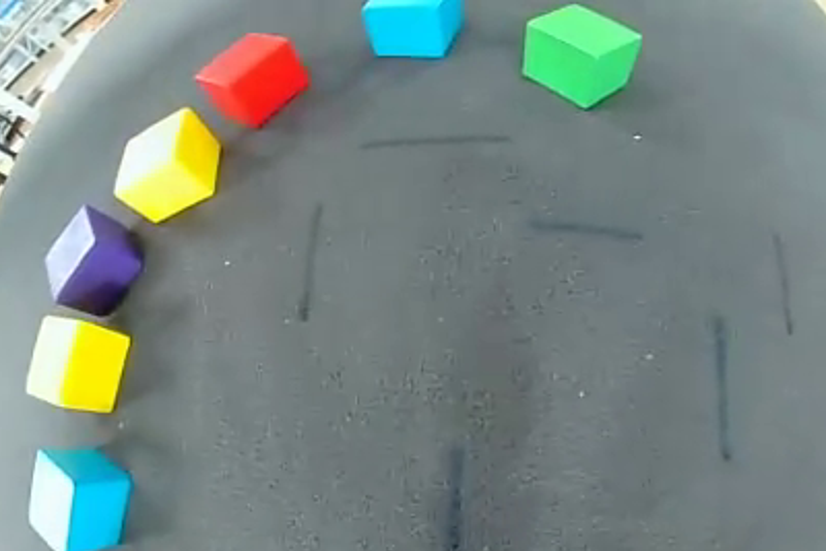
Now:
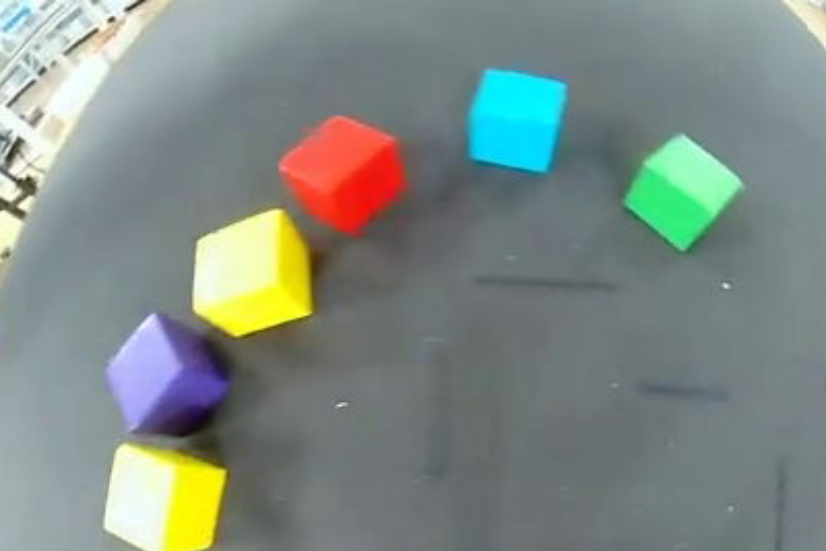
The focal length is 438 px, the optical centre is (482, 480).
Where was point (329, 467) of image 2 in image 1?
[211, 319]
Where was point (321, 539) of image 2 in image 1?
[197, 390]
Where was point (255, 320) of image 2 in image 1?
[168, 204]
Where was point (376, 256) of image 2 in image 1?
[277, 139]
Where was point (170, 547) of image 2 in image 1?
[71, 400]
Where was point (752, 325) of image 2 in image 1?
[668, 171]
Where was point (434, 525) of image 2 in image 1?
[297, 363]
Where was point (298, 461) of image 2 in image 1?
[187, 318]
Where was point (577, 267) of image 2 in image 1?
[463, 123]
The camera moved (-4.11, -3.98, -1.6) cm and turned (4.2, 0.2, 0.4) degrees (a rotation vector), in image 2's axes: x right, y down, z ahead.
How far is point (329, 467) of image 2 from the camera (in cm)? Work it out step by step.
In image 1: (211, 319)
Lens distortion: too large to triangulate
Estimated depth ≈ 13.7 cm
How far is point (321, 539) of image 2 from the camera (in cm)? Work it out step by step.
In image 1: (197, 390)
Lens distortion: too large to triangulate
Estimated depth ≈ 13.7 cm
